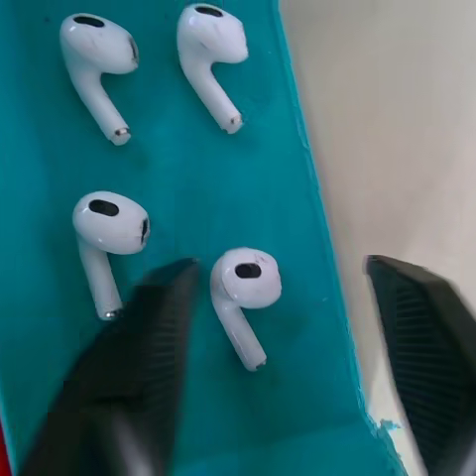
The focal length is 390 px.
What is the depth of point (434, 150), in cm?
12.5
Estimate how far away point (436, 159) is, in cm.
12.5
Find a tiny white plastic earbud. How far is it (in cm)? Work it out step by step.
Pixel: (244, 277)
Edges: (245, 248), (245, 368)
Size in pixels = 368 - 248 = 120 px
Physical size ~ 3.4 cm
Distance from the camera = focal length * physical size / size in pixels = 390 * 3.4 / 120 = 11.1 cm
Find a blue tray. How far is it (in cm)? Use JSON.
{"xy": [217, 192], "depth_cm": 11.4}
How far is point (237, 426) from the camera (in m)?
0.109
